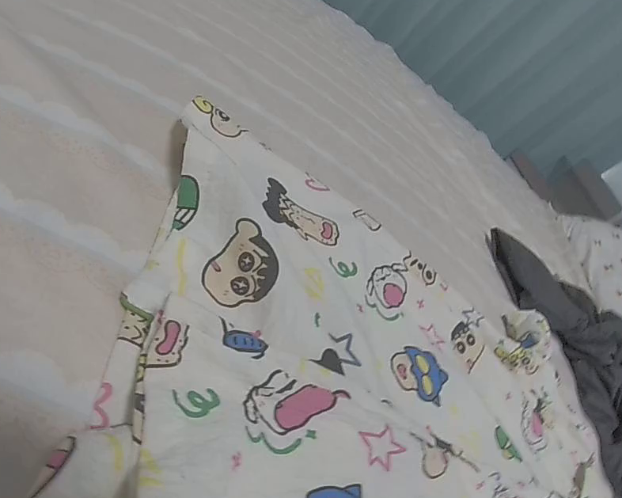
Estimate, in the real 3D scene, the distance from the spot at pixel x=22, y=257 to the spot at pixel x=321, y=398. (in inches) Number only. 6.0
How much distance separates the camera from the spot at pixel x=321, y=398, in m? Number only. 0.186
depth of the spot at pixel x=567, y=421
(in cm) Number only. 43.5
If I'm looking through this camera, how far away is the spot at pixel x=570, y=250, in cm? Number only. 131.6
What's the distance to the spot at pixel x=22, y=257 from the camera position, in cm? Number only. 15.3
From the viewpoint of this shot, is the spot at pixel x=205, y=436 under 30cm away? Yes
